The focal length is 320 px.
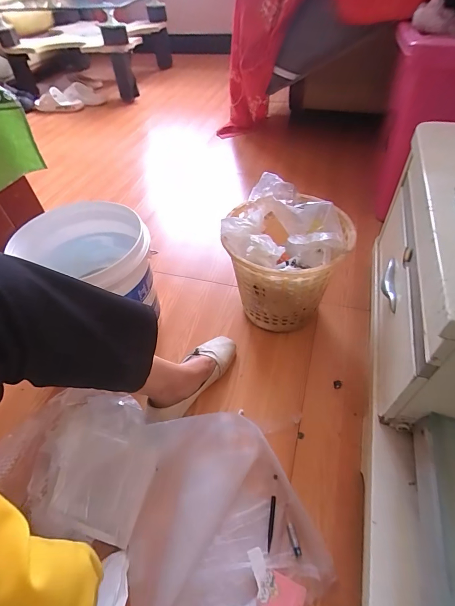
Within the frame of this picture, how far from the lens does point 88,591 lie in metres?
0.278

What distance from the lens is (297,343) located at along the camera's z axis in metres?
0.752

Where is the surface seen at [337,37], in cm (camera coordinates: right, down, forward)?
(33.0, -80.1, 97.3)

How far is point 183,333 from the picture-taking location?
75.7 cm

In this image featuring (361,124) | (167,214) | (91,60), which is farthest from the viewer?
(91,60)

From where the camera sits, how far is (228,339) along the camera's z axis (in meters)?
0.730

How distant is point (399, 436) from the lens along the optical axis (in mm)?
499

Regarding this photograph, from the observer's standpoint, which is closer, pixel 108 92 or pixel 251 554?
pixel 251 554

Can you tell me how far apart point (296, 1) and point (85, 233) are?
3.454 feet

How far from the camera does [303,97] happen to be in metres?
1.383

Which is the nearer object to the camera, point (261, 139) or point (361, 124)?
point (361, 124)

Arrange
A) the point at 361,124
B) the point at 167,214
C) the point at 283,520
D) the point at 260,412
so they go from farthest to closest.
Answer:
the point at 167,214
the point at 361,124
the point at 260,412
the point at 283,520

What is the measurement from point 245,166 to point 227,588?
1.432 metres

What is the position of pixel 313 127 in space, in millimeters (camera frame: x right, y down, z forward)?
(382, -775, 1426)

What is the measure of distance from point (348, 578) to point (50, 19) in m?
2.947

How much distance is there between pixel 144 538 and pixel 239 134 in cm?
152.7

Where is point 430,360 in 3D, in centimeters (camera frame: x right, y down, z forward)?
(23.2, 6.6, 36.8)

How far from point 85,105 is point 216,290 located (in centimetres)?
161.5

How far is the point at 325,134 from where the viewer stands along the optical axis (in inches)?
54.23

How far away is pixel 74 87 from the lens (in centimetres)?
185.7

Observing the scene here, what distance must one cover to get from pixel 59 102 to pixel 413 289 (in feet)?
6.942

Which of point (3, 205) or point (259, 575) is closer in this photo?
point (259, 575)

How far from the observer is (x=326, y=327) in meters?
0.753
